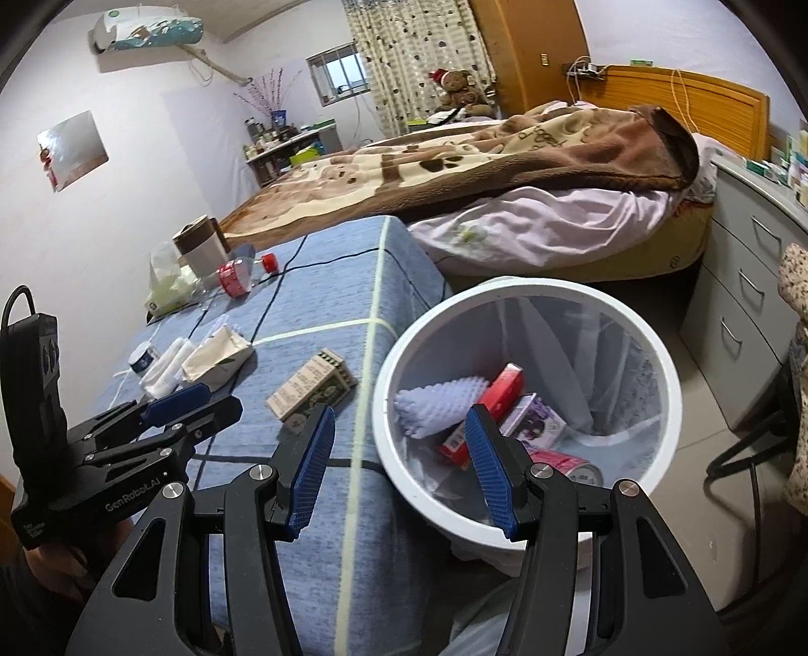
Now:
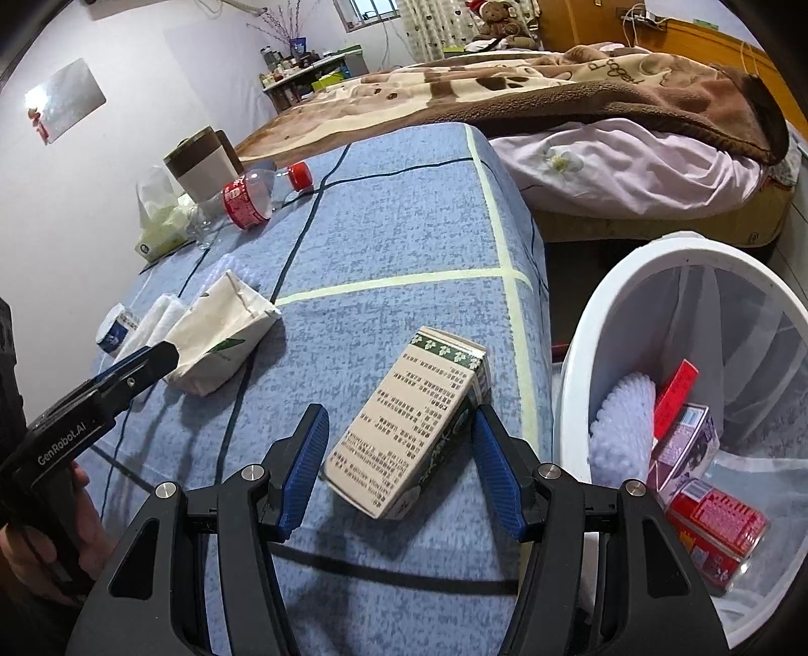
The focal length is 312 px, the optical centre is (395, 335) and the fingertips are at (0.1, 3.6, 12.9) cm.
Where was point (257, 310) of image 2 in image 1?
[242, 346]
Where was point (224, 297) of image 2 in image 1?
[222, 339]
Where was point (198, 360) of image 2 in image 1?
[207, 370]
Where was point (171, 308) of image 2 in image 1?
[185, 346]
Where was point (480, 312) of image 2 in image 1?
[352, 341]
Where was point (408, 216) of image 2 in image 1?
[329, 292]
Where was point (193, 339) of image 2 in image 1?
[203, 361]
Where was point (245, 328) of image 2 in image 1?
[234, 354]
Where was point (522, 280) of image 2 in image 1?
[381, 324]
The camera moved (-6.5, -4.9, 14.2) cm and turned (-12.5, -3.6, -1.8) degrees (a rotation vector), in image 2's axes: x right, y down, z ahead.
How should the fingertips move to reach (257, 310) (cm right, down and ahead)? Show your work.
In image 1: (242, 346)
Lens distortion: too large to triangulate
Depth by eye ≈ 19.3 cm
Right of the camera ≈ -9.2 cm
Down from the camera ≈ -1.7 cm
Offset = (right, down, depth) − fingertips = (-9.2, -1.7, 19.3) − (0.1, 3.6, 12.9) = (-9.3, -5.3, 6.4) cm
Between the fingers? no
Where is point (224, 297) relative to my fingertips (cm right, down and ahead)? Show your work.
In image 1: (222, 339)
Lens distortion: too large to triangulate
Depth by eye ≈ 19.6 cm
Right of the camera ≈ -12.2 cm
Down from the camera ≈ -2.6 cm
Offset = (right, down, depth) − fingertips = (-12.2, -2.6, 19.6) − (0.1, 3.6, 12.9) = (-12.3, -6.2, 6.7) cm
Between the fingers? no
